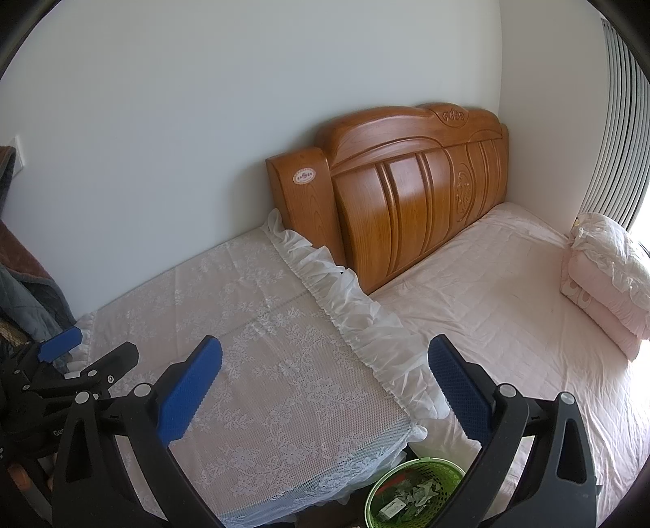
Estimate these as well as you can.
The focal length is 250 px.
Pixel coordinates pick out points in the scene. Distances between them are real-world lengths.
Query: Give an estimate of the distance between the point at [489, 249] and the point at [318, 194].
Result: 86.6 cm
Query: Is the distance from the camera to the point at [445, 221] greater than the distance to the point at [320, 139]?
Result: Yep
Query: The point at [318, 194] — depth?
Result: 61.0 cm
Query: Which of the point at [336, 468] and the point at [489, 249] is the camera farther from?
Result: The point at [489, 249]
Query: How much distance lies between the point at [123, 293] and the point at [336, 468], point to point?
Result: 67.4 cm
